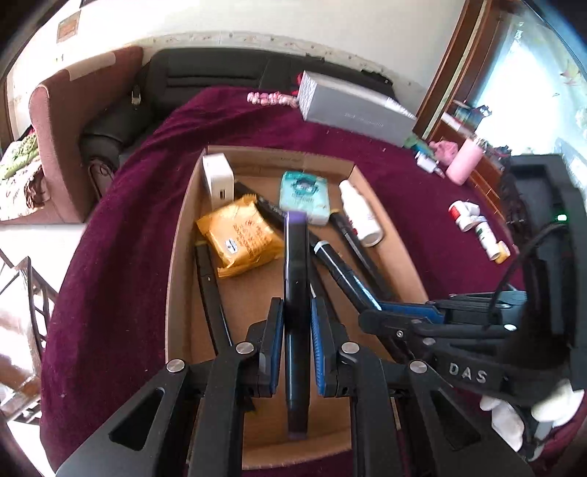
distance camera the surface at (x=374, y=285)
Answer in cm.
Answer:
I'd estimate 20.2 centimeters.
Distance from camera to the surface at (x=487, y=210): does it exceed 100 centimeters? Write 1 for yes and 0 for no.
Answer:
0
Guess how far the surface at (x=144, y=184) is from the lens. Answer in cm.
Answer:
The camera is 21.1 centimeters from the surface at (x=144, y=184).
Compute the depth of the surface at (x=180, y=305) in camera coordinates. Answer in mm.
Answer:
Around 136 millimeters.
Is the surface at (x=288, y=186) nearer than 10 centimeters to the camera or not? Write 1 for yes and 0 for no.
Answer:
0
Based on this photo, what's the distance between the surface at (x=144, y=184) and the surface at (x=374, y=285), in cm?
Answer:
roughly 27.2 centimeters
